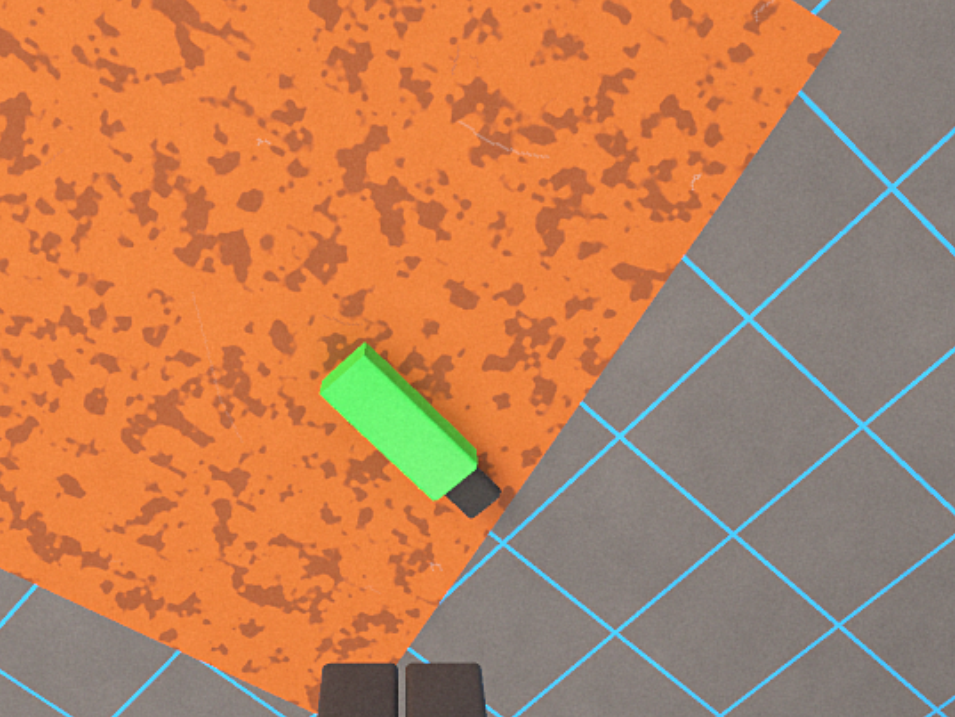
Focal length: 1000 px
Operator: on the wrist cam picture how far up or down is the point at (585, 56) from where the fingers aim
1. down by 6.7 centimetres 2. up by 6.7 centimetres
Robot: 2. up by 6.7 centimetres
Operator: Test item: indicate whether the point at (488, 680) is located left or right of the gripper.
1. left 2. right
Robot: 2. right
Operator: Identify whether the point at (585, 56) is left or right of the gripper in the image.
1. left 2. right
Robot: 2. right
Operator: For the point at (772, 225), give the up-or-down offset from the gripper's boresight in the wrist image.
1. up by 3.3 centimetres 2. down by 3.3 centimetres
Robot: 1. up by 3.3 centimetres
